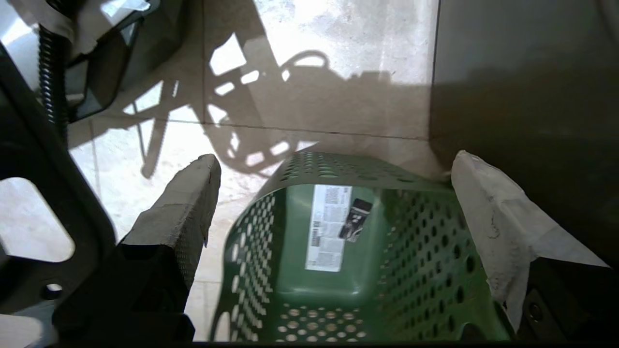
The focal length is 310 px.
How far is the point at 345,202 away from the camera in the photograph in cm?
64.1

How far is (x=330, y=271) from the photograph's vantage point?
0.680m

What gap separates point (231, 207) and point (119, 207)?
0.763ft

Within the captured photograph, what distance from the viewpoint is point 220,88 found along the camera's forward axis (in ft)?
1.909

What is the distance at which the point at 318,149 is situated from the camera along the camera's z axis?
2.027ft

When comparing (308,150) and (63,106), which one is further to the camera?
(308,150)

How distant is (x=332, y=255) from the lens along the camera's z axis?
2.203 feet

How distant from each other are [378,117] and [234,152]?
0.291 metres

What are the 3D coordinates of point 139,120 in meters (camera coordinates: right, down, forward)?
(-0.329, -0.104, 0.595)

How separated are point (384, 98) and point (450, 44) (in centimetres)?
14.5

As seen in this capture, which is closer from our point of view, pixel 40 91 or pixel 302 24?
pixel 40 91

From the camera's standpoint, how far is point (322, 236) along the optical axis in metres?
0.662

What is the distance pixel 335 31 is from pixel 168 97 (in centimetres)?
33.3

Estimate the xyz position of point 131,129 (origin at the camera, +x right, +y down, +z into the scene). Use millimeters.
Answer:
(-347, -86, 600)

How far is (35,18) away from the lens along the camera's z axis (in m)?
0.291

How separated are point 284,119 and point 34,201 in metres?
0.543

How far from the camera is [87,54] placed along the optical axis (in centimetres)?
34.1

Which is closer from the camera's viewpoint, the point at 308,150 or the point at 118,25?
the point at 118,25

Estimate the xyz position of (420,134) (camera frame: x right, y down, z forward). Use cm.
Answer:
(21.7, -7.8, 60.7)

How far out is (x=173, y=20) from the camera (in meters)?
0.379

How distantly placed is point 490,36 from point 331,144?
322 millimetres
